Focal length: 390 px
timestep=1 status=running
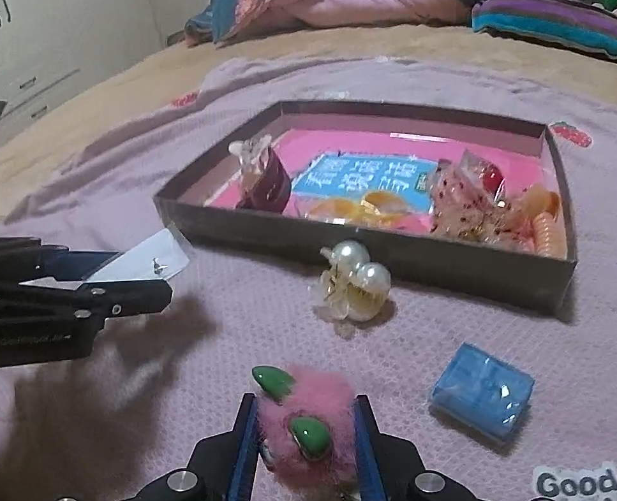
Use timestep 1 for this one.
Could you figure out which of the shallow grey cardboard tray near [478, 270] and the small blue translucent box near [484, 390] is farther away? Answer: The shallow grey cardboard tray
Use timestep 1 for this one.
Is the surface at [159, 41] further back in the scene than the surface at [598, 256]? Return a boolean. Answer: True
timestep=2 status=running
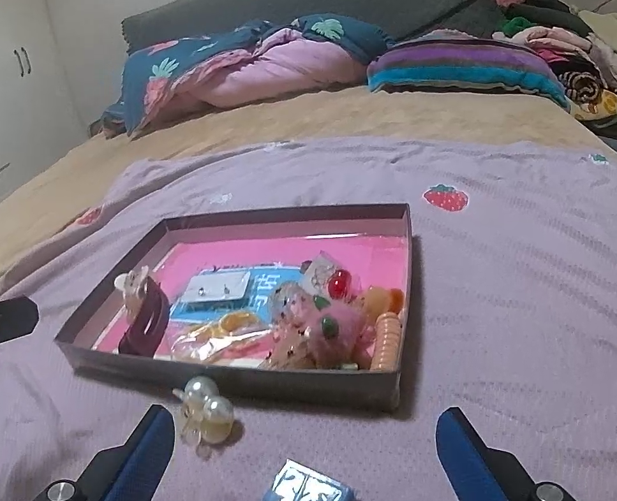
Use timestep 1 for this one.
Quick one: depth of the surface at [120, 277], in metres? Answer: Approximately 0.215 meters
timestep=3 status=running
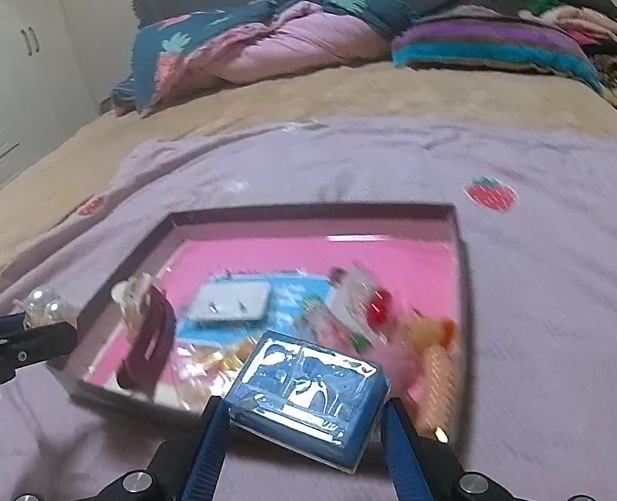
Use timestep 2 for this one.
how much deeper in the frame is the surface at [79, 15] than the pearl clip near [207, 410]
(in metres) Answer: Approximately 1.842 meters
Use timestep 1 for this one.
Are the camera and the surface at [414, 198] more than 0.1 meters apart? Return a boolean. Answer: True
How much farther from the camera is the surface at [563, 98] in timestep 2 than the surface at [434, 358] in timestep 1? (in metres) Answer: 0.793 meters
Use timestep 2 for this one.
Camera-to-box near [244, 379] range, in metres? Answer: Approximately 0.246 meters
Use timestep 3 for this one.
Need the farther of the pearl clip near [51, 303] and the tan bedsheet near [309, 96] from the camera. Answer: The tan bedsheet
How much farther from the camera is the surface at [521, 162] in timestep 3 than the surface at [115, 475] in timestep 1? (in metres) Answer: 0.292 meters
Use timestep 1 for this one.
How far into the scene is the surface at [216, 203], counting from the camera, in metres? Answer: Approximately 0.346 meters
